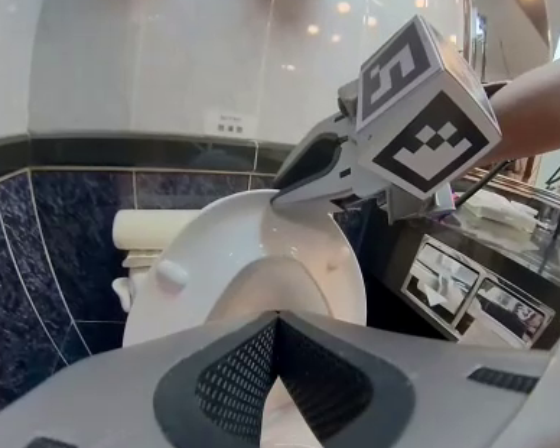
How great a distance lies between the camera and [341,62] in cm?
40.0

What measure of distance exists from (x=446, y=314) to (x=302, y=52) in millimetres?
633

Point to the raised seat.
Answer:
(238, 253)

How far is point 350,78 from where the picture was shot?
0.42 metres

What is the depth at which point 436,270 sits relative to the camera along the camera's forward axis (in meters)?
0.42

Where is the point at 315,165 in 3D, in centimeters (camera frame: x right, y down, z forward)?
(3.8, -6.2, 22.5)

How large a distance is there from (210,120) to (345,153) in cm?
30.2

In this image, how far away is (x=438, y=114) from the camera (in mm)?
84

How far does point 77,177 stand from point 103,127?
110 millimetres

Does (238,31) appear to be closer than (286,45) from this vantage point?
Yes

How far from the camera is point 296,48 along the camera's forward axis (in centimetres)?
35.7

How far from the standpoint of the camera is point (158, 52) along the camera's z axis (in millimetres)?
280

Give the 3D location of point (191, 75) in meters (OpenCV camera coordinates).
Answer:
(-0.159, -0.262, 0.320)

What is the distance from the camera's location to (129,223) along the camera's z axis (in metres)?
0.33

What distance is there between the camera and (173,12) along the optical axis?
0.25 metres

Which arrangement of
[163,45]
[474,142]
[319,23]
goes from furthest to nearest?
[319,23] → [163,45] → [474,142]

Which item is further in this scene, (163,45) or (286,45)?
(286,45)

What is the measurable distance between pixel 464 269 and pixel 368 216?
29.8 cm
